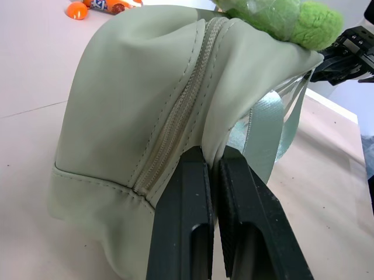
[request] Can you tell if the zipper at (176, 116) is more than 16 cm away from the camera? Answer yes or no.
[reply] No
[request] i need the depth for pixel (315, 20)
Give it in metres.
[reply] About 0.107 m
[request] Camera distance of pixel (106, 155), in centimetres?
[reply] About 11.0 cm
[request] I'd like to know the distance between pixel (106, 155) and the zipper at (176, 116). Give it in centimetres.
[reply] About 3.9 cm
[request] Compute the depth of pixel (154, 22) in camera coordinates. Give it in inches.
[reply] About 4.1 in
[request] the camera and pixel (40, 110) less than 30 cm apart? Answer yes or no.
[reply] Yes
